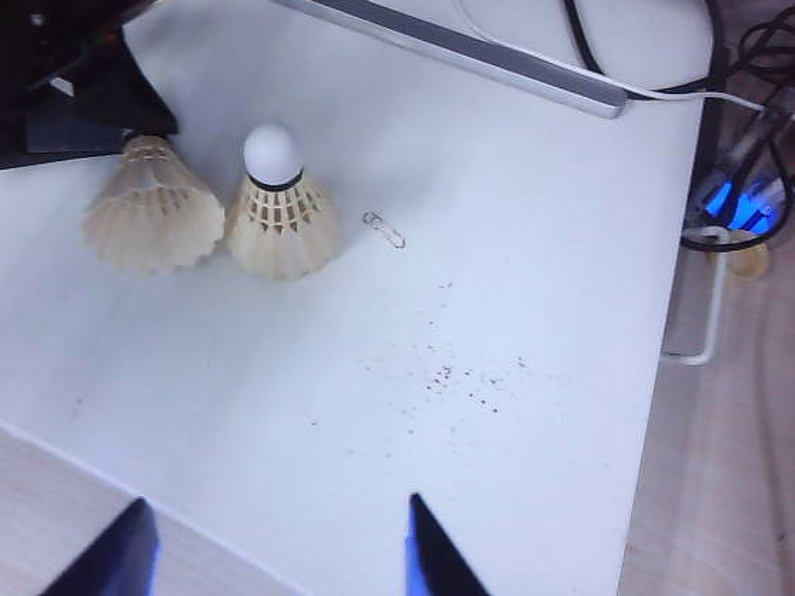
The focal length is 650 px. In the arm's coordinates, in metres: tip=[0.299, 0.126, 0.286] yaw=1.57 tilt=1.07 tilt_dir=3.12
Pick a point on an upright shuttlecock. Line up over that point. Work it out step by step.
Upright shuttlecock: pixel (277, 211)
Spot straight below the gripper: (308, 585)
Error right in the image ≈ -0.021 m
Error up in the image ≈ 0.151 m
Image right, in the arm's axes = (cos(yaw), sin(yaw)) = (cos(1.57), sin(1.57)) = (0.001, 1.000)
Image up, in the arm's axes = (-sin(yaw), cos(yaw)) = (-1.000, 0.001)
Move = error right × image right + error up × image up = -0.021 × (0.001, 1.000) + 0.151 × (-1.000, 0.001) = (-0.151, -0.021) m
Goal = tip + move = (0.299, 0.126) + (-0.151, -0.021) = (0.148, 0.105) m
Length of the move = √((-0.151)² + (-0.021)²) = 0.152 m
Lined up before the move (within 0.02 m)? 0.152 ≥ 0.02, so no
